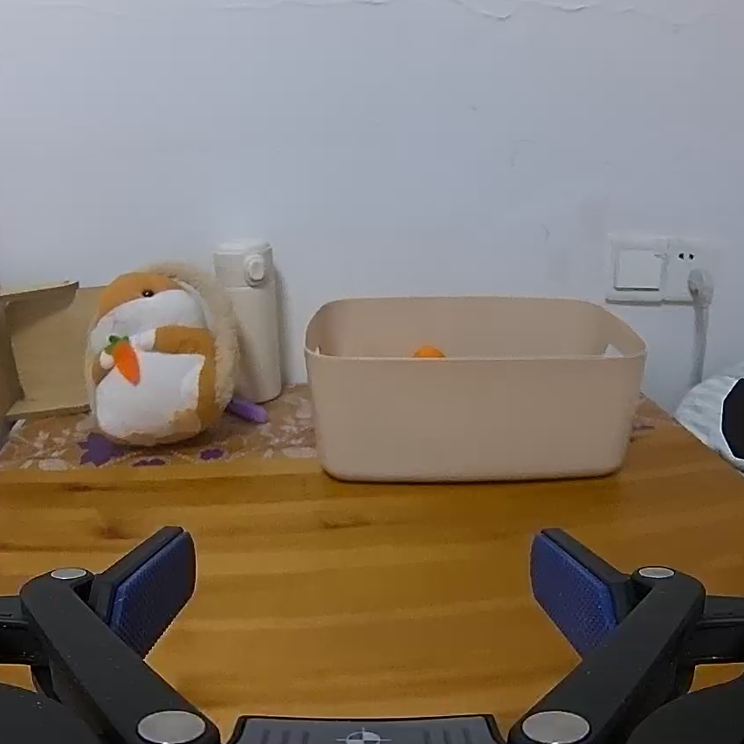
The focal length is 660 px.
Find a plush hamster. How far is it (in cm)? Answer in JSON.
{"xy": [157, 366], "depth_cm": 58.0}
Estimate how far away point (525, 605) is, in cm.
40.1
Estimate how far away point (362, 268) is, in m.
0.759
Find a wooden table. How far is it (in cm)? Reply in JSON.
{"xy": [384, 597], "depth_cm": 41.6}
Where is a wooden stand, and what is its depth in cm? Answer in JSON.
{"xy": [17, 353], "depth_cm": 70.9}
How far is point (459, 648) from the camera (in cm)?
36.7
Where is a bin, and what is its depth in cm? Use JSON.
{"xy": [476, 405], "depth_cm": 50.8}
